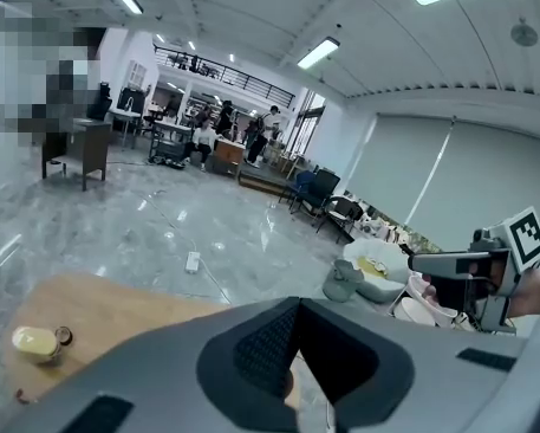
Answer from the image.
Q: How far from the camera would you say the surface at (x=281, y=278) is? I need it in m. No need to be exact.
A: 1.64
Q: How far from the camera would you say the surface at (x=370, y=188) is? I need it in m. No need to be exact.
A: 3.13
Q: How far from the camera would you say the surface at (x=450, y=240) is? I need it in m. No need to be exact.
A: 1.59
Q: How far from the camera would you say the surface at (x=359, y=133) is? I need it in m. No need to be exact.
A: 3.56
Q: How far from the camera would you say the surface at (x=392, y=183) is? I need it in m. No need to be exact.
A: 2.65
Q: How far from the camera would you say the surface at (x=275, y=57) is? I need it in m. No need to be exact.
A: 3.14
